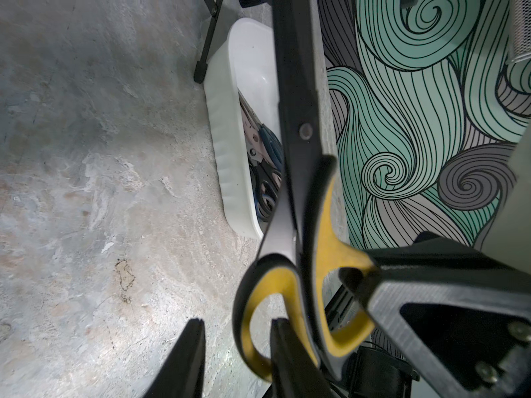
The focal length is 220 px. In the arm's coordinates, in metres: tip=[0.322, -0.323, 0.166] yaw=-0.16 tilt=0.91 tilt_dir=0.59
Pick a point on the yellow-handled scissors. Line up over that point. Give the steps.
Yellow-handled scissors: at (302, 250)
Spot straight below the gripper: (237, 329)
Error right in the image ≈ 0.018 m
Error up in the image ≈ 0.031 m
Image right, in the arm's axes = (cos(yaw), sin(yaw)) = (cos(-0.16), sin(-0.16)) = (0.987, -0.159)
Image up, in the arm's axes = (-sin(yaw), cos(yaw)) = (0.159, 0.987)
Move = error right × image right + error up × image up = 0.018 × (0.987, -0.159) + 0.031 × (0.159, 0.987) = (0.023, 0.028) m
New position = tip + move = (0.322, -0.323) + (0.023, 0.028) = (0.345, -0.295) m
Length of the move = √(0.023² + 0.028²) = 0.036 m
Lined up to begin with (within 0.02 m)? 0.036 ≥ 0.02, so no
